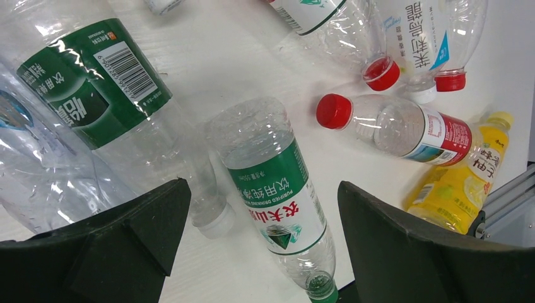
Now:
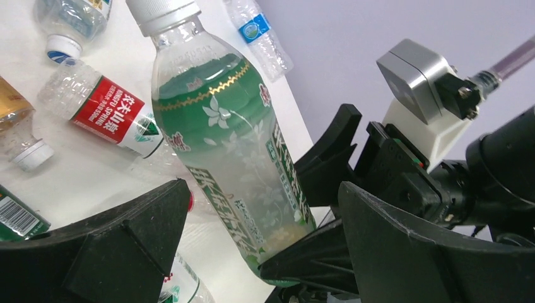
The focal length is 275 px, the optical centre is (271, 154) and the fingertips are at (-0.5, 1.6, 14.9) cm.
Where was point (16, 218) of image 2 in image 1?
[129, 76]
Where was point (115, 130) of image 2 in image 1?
out of view
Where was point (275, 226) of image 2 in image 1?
out of view
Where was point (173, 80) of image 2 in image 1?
out of view
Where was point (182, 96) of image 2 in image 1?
out of view
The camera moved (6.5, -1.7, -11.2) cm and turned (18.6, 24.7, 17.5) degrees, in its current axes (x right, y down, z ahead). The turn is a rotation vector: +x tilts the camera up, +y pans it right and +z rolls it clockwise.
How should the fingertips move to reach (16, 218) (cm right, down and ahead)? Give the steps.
In image 1: (129, 76)
Lens distortion: small
With the camera's turn undone = (129, 76) rotated by (-18.6, -24.7, -17.5) degrees = (-87, 243)
Shift in x = -87 - 16 = -103 px
Pixels from centre = -87 - 271 = -358 px
Depth = (focal length × move right - pixels from centre × move ahead) / shift = (275 × 6.5 - (-358) × (-11.2)) / (-103) = (1787.5 - 4009.6) / (-103) = -2222.1 / (-103) = 21.6 cm
Right of the camera ≈ -20.3 cm
Down from the camera ≈ 5.1 cm
Offset = (right, down, depth) - fingertips = (-20.3, 5.1, 21.6) - (-0.5, 1.6, 14.9) = (-19.8, 3.5, 6.7) cm
Between the fingers? no
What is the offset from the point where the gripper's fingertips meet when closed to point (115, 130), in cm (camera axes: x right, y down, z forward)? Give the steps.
In image 1: out of view, so can't triangulate
Depth by eye ≈ 31.0 cm
Right of the camera ≈ -17.8 cm
Down from the camera ≈ -2.7 cm
Offset = (right, down, depth) - fingertips = (-17.8, -2.7, 31.0) - (-0.5, 1.6, 14.9) = (-17.3, -4.3, 16.1) cm
Between the fingers? no
